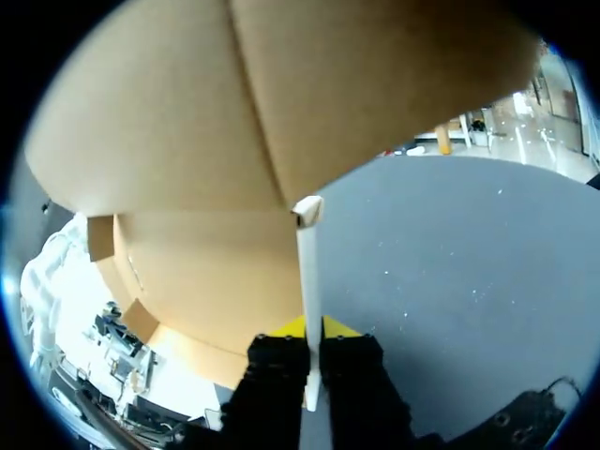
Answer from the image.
sensor-to-pixel (457, 157) distance:
13 in
pixel (358, 191) range from camera:
18 in
camera depth of pixel (407, 168):
17 in
3D distance between pixel (392, 277) and pixel (358, 191):
11 in
lens-to-pixel (367, 242) distance:
12 in
more distant of pixel (392, 277) / pixel (425, 384):
Pixel (392, 277)
viewer distance to pixel (448, 324):
6 in
Distance (pixel (367, 242), pixel (457, 157)):
13 in
